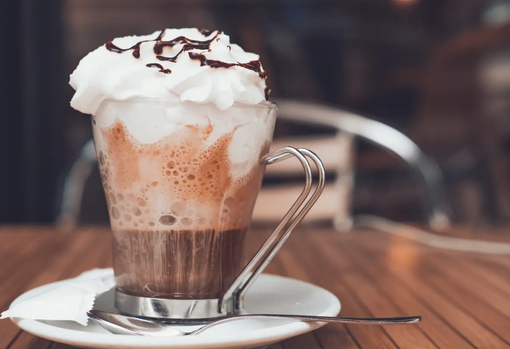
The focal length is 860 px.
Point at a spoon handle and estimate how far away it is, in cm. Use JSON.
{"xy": [318, 320], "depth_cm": 35.5}
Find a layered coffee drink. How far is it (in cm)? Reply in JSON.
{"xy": [176, 155], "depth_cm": 37.4}
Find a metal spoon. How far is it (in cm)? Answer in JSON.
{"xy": [166, 330], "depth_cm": 36.0}
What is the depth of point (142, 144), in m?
0.374
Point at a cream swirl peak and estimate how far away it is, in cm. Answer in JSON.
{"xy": [170, 71], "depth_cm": 37.4}
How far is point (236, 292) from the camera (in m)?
0.401
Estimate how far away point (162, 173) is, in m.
0.377
